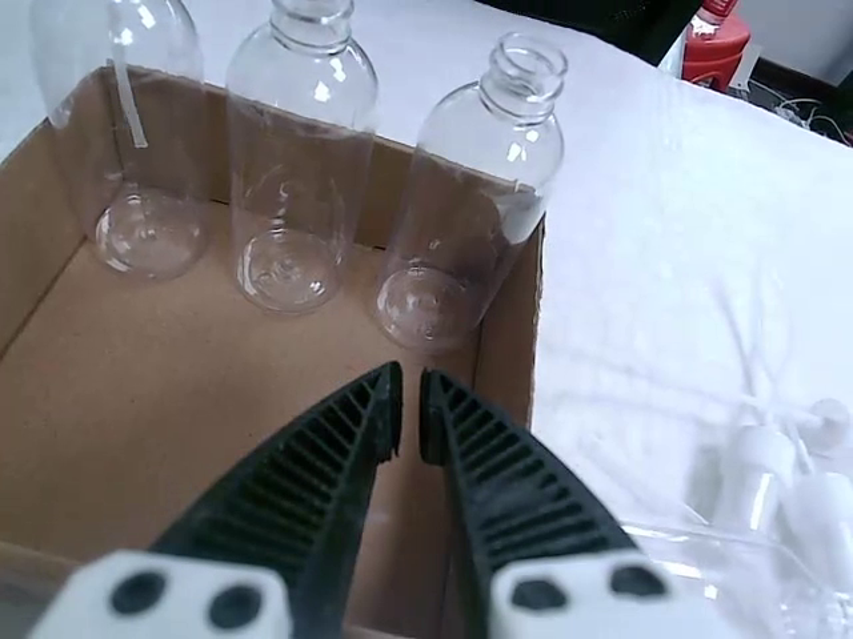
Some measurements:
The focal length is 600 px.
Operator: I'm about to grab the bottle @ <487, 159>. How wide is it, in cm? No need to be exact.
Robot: 4 cm
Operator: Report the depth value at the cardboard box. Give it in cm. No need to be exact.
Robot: 20 cm
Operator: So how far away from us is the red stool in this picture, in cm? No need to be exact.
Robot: 136 cm
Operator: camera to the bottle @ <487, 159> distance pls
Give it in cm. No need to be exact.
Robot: 16 cm
